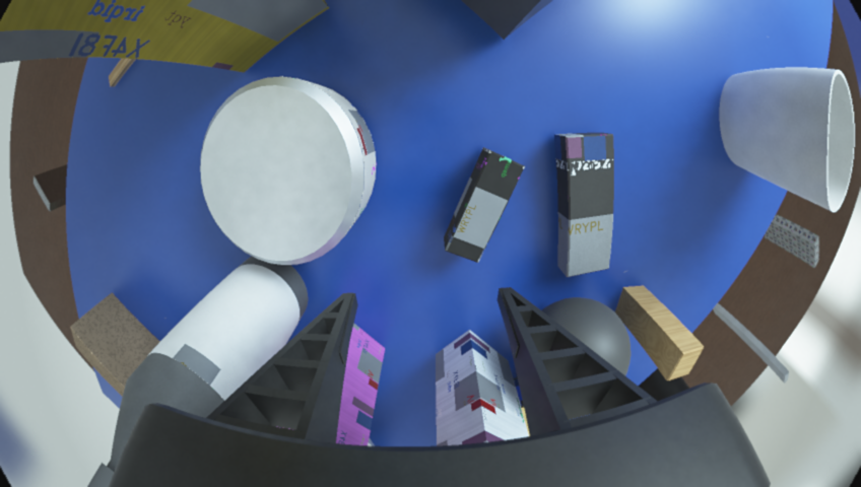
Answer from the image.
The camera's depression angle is 67°.
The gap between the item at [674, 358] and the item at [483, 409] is 0.083 m.
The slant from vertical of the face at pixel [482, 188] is 89°.
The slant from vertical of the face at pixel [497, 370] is 0°.
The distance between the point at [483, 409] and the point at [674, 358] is 0.105 m.
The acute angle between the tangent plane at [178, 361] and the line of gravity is 1°.
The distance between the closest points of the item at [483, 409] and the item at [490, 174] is 0.055 m.
